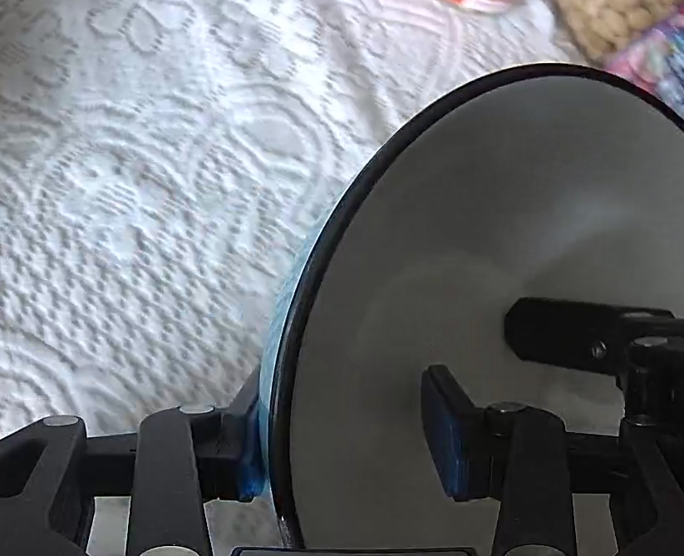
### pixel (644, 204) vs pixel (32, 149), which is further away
pixel (32, 149)

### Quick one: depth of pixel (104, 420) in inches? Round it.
10 inches

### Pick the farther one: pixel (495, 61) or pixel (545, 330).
pixel (495, 61)

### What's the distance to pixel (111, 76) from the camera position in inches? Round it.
11 inches

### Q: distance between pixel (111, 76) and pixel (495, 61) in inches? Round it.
10 inches

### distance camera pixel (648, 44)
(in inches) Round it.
14 inches

